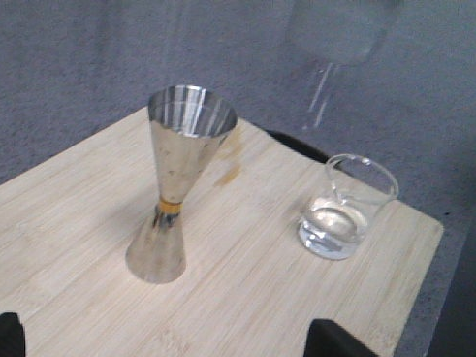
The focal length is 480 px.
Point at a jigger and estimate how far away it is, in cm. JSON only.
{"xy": [192, 120], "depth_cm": 26.0}
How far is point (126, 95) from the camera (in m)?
0.50
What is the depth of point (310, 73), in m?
0.61
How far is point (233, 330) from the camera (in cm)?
28.9
